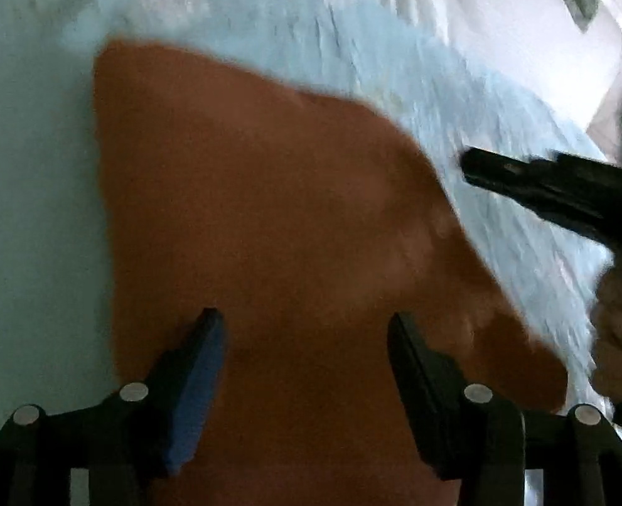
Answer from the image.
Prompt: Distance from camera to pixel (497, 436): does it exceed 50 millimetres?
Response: yes

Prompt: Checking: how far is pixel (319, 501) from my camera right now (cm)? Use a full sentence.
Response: Looking through the camera, pixel (319, 501) is about 13.3 centimetres away.

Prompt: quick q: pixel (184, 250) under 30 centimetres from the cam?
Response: yes

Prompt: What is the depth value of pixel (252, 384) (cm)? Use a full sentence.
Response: Pixel (252, 384) sits 14.8 centimetres from the camera.

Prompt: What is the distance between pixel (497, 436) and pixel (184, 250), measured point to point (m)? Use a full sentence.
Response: The direct distance between pixel (497, 436) and pixel (184, 250) works out to 0.138 metres.

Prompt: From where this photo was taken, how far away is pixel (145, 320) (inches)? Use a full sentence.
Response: In camera coordinates, pixel (145, 320) has a depth of 5.6 inches.

